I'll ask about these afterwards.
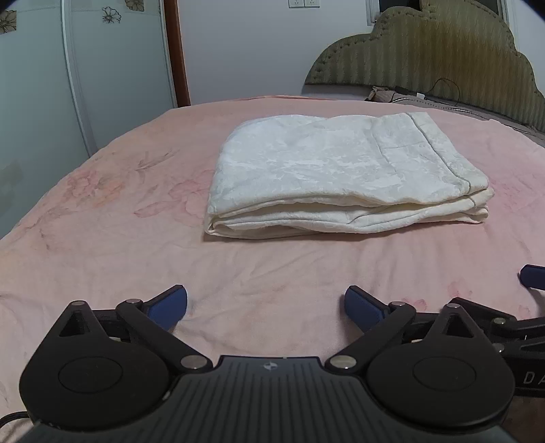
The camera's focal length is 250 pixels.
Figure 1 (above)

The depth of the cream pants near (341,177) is 7.1 inches.
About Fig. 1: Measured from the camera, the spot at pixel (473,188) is 6.6 inches away.
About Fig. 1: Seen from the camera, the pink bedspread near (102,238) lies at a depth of 7.3 inches.
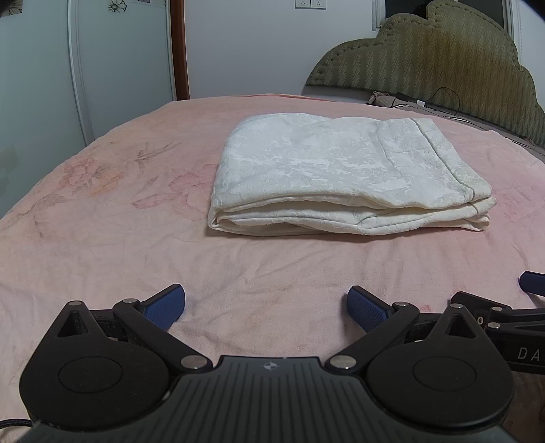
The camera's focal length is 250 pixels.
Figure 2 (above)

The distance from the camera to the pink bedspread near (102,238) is 6.5 inches.
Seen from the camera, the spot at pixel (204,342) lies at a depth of 4.4 inches.
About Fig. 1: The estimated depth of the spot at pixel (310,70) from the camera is 50.3 inches.
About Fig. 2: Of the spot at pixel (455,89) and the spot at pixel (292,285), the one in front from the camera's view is the spot at pixel (292,285).
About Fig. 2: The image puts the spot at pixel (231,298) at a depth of 5.2 inches.
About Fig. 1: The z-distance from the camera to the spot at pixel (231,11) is 44.2 inches.
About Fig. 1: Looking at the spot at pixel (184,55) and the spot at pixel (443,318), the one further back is the spot at pixel (184,55).
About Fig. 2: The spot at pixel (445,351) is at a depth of 2.2 inches.
